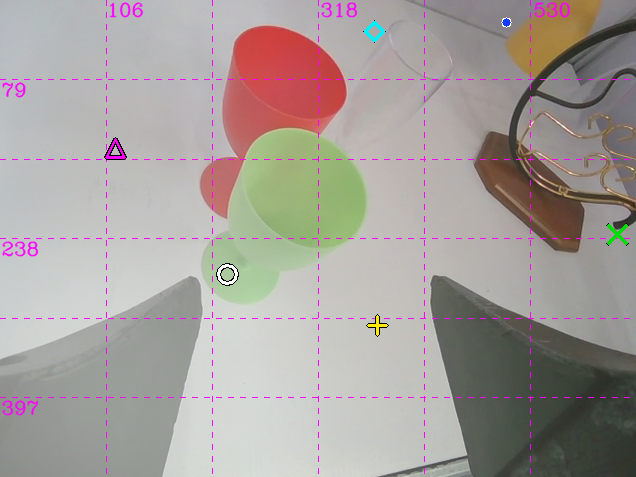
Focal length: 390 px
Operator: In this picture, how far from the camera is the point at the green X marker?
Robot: Around 68.7 centimeters.
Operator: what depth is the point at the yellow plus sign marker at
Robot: About 41.3 centimeters from the camera.
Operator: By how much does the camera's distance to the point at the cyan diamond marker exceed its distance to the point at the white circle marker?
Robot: 24.3 centimeters behind.
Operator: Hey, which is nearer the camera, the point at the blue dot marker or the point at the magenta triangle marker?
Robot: Looks like the point at the magenta triangle marker.
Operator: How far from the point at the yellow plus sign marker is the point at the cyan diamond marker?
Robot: approx 46.4 centimeters
